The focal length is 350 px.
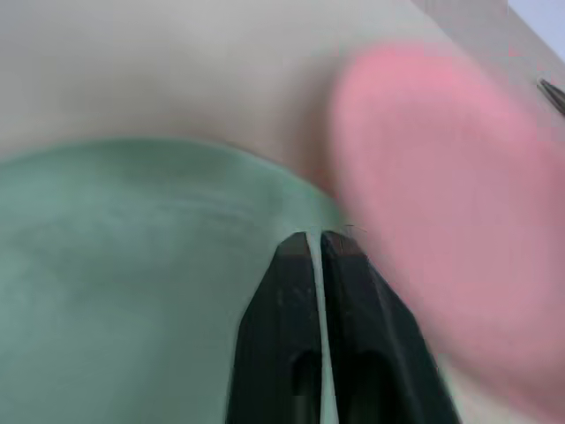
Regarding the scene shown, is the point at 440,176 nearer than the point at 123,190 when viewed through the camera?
No

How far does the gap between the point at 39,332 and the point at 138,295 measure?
0.088ft

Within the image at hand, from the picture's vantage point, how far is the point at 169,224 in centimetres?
12.1

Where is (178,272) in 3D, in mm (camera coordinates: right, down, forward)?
(-35, 20, 116)

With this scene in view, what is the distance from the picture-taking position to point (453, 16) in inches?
12.98

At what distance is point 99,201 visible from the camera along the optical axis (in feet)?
0.372

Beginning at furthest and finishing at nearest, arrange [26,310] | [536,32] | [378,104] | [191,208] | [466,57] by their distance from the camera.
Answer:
1. [536,32]
2. [466,57]
3. [378,104]
4. [191,208]
5. [26,310]

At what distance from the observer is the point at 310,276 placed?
0.240 ft

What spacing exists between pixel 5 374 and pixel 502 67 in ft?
1.385

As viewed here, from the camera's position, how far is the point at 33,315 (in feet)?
0.312

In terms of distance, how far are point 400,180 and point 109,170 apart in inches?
5.45

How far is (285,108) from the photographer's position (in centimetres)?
16.9

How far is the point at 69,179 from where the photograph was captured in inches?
4.35

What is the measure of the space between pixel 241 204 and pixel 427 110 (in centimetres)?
15.6

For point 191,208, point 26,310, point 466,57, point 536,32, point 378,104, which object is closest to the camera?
point 26,310

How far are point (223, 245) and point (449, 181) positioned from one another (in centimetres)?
14.9

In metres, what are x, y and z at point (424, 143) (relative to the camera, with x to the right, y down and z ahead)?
(0.085, -0.042, 0.209)

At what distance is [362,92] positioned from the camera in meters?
0.198

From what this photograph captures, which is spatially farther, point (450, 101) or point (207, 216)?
point (450, 101)

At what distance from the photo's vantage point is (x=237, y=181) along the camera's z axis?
0.448 feet

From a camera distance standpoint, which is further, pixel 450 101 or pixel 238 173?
pixel 450 101

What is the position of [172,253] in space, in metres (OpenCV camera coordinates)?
(-0.037, 0.013, 0.118)
